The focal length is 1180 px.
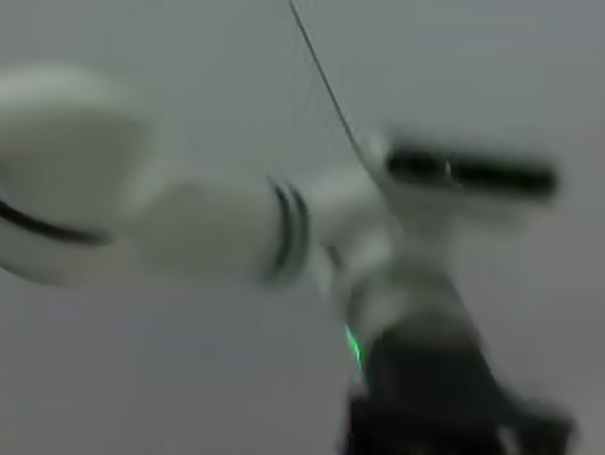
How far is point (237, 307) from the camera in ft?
2.654

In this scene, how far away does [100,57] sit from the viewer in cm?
80.3

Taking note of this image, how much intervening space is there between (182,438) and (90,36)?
11.03 inches

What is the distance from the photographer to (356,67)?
81.5 centimetres

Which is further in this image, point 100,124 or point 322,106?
point 322,106

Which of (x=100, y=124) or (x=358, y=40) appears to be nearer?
(x=100, y=124)

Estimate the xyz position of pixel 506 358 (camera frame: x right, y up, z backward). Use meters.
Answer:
(0.140, -0.090, -0.822)

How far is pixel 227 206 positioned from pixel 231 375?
0.255 meters

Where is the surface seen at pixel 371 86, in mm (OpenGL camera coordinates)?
(48, 98, -816)

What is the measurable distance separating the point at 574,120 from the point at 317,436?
28.2 cm

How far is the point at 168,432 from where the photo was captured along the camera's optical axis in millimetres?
807

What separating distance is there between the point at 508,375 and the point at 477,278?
0.230 feet

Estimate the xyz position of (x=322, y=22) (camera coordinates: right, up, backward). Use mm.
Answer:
(14, 143, -814)

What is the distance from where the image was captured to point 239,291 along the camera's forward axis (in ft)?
2.652

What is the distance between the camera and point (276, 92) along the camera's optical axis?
31.93 inches

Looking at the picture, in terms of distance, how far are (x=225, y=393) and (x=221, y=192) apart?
0.867 ft

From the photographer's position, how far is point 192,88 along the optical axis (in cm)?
80.7

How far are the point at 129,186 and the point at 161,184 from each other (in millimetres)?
17

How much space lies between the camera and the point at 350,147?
0.814 meters

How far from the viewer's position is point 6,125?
19.70 inches
